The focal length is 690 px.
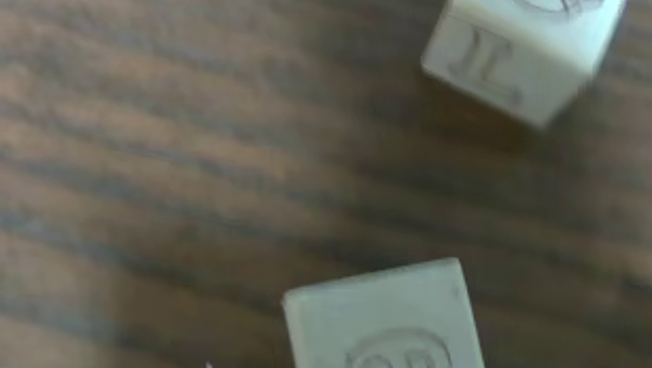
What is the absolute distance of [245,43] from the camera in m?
0.156

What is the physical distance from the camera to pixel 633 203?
0.152 m

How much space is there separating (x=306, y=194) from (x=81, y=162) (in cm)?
4.6

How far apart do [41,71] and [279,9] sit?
0.052m

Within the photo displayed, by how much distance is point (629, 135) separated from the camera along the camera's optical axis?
6.17 inches

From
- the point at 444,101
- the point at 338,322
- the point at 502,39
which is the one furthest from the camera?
the point at 444,101

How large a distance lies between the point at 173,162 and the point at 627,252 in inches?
3.97

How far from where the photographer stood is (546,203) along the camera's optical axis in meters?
0.151

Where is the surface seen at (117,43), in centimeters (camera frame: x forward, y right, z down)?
(15.3, -4.4, -2.9)

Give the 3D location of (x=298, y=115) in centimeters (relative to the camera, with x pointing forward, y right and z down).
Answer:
(15.2, -0.6, -1.4)

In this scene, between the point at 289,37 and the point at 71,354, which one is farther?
the point at 289,37

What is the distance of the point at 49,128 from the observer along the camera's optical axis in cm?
14.7

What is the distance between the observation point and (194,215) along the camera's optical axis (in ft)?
0.474

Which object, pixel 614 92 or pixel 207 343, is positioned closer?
pixel 207 343

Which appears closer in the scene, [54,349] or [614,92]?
[54,349]

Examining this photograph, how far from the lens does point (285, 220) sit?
14.5 centimetres

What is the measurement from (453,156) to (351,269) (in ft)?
0.111

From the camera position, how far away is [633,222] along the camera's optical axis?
0.495 ft

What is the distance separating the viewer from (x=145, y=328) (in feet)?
0.451

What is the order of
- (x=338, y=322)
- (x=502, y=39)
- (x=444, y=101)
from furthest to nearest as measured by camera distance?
(x=444, y=101)
(x=502, y=39)
(x=338, y=322)

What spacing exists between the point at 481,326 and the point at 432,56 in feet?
0.191

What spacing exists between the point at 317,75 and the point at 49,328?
76 mm

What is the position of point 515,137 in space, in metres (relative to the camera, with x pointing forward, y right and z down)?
(0.154, 0.043, -0.010)
